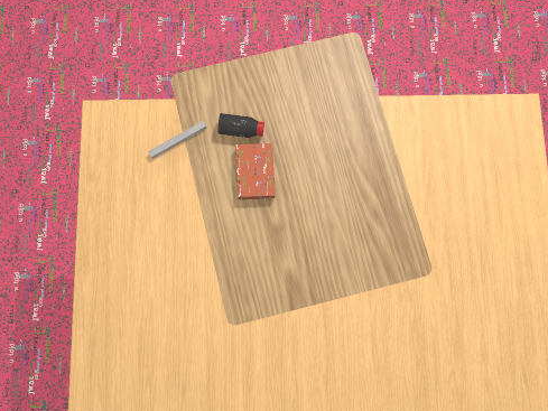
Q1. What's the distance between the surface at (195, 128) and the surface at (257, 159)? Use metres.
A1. 0.144

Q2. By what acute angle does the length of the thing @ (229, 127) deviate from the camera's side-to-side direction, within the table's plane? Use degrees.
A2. 7

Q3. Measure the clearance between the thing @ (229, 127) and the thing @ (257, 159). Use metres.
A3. 0.016

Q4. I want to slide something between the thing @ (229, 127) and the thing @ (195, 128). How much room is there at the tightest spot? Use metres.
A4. 0.027

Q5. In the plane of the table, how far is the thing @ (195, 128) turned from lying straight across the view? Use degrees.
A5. 31

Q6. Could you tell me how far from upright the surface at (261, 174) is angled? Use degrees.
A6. 90

